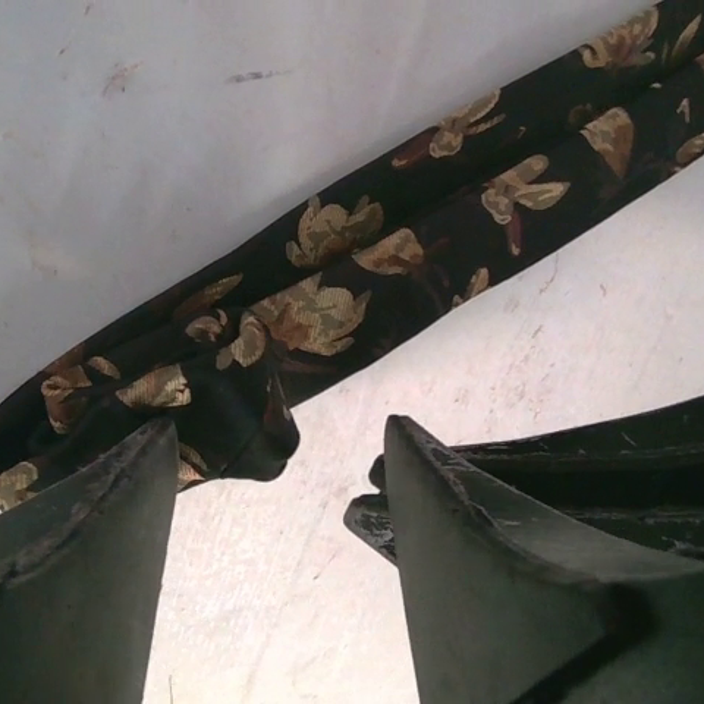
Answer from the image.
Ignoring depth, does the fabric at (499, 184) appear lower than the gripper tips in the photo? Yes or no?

No.

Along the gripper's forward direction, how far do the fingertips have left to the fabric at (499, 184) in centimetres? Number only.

7.3

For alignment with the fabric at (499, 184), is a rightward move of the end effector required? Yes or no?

Yes.

